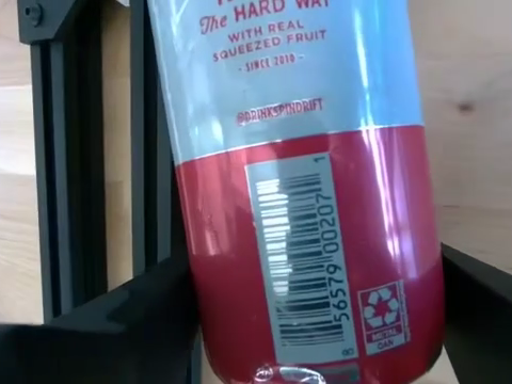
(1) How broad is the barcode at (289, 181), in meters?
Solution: Looks like 0.016 m.
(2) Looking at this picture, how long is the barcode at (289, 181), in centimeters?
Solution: It comes to about 4.1 cm.
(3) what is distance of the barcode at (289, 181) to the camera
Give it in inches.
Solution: Somewhere near 2.7 in.
